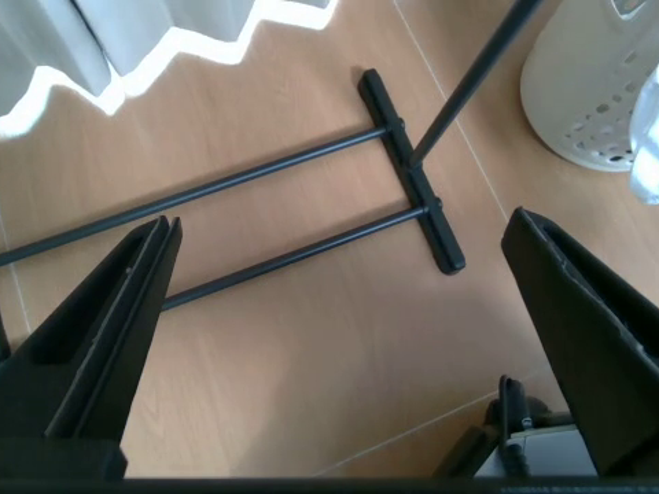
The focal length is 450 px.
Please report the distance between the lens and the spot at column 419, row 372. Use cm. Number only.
74
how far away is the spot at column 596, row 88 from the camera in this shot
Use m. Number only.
0.68
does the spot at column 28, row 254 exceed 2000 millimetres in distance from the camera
No
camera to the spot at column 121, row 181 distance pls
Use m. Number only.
0.77
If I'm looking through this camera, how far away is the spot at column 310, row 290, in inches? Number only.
30
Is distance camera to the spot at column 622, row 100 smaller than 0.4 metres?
No
